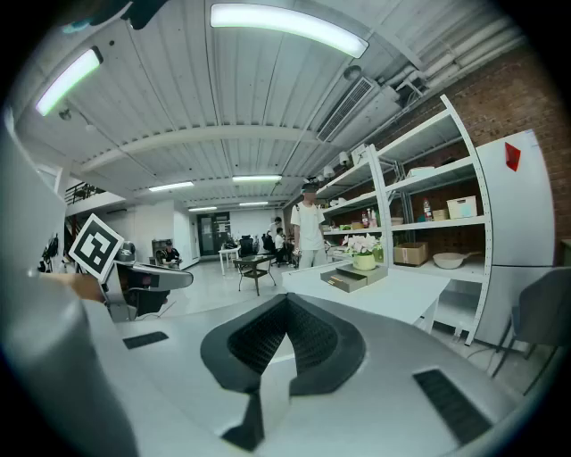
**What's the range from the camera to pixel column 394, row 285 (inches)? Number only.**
19.4

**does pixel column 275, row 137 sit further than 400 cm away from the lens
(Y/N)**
N

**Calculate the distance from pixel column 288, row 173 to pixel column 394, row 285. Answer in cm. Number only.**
397.8

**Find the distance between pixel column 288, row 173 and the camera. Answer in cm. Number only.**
394.4

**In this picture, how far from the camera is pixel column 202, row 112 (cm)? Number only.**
139.4

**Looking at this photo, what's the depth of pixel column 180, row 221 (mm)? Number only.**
4434

